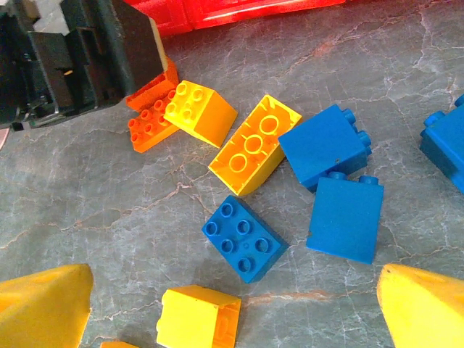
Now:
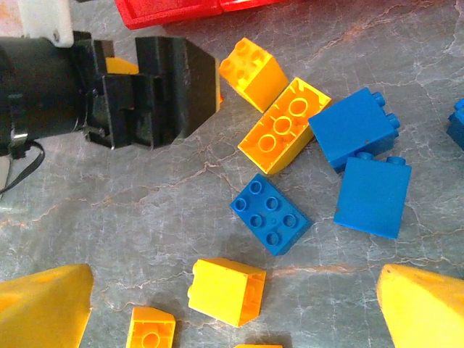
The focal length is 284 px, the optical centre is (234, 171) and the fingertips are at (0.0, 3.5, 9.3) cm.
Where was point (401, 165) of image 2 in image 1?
[373, 185]
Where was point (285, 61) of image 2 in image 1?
[257, 78]
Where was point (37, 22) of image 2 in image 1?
out of view
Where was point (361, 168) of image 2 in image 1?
[333, 189]
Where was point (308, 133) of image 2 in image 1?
[280, 152]
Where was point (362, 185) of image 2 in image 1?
[335, 206]
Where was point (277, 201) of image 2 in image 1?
[249, 225]
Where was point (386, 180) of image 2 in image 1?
[358, 201]
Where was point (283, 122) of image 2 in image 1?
[254, 141]
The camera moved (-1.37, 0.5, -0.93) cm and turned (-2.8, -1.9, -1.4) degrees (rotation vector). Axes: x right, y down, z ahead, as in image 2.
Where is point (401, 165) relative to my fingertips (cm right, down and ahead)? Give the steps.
In image 1: (373, 185)
Lens distortion: small
Without the rotation = (373, 185) rotated by (2.8, 1.9, 1.4) degrees = (384, 175)
Parallax in x = 384 - 401 = -17 px
Pixels from centre = 384 - 234 = 150 px
Depth = (focal length * move right - pixels from centre * move ahead) / parallax = (284 * (-1.37) - 150 * (-0.93)) / (-17) = (-389.08 - (-139.5)) / (-17) = -249.58 / (-17) = 14.7 cm
Right of the camera = (x - centre x) * depth / focal length = (401 - 234) * 14.7 / 284 = 8.6 cm
Down from the camera = (y - centre y) * depth / focal length = (165 - 171) * 14.7 / 284 = -0.3 cm
From the fingertips = (right, down, depth) - fingertips = (8.6, -0.3, 14.7) - (0.0, 3.5, 9.3) = (8.6, -3.8, 5.4) cm
Is that point where the fingertips would close? no
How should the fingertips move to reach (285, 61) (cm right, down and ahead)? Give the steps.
In image 1: (257, 78)
Lens distortion: small
Without the rotation = (257, 78) rotated by (2.8, 1.9, 1.4) degrees = (269, 63)
Parallax in x = 269 - 285 = -16 px
Pixels from centre = 269 - 234 = 35 px
Depth = (focal length * move right - pixels from centre * move ahead) / parallax = (284 * (-1.37) - 35 * (-0.93)) / (-16) = (-389.08 - (-32.55)) / (-16) = -356.53 / (-16) = 22.3 cm
Right of the camera = (x - centre x) * depth / focal length = (285 - 234) * 22.3 / 284 = 4.0 cm
Down from the camera = (y - centre y) * depth / focal length = (61 - 171) * 22.3 / 284 = -8.6 cm
From the fingertips = (right, down, depth) - fingertips = (4.0, -8.6, 22.3) - (0.0, 3.5, 9.3) = (4.0, -12.1, 13.0) cm
Is that point where the fingertips would close? no
